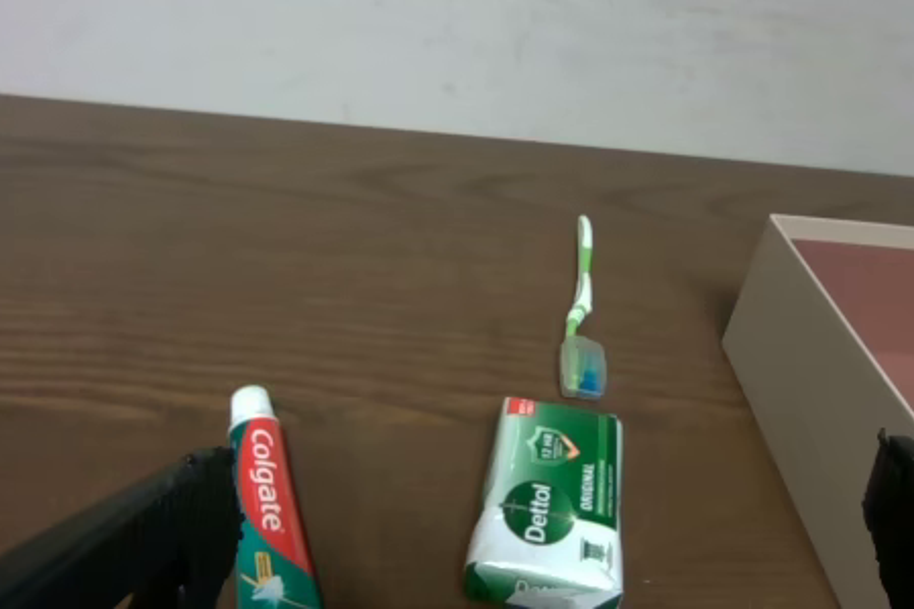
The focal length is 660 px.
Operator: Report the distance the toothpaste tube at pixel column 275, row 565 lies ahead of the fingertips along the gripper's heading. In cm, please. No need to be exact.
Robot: About 9 cm.
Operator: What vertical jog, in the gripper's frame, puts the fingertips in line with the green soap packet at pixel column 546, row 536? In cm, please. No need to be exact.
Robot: 13 cm down.
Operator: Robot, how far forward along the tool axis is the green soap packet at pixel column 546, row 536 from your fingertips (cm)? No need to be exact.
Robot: About 10 cm.
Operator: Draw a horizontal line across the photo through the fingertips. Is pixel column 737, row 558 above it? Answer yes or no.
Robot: No.
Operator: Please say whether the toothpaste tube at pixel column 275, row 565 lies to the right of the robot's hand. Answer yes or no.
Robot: No.
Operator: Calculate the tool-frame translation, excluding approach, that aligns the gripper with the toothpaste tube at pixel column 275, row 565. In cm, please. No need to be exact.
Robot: 9 cm left and 13 cm down.
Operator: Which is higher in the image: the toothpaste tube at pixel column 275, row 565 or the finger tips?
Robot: The finger tips.
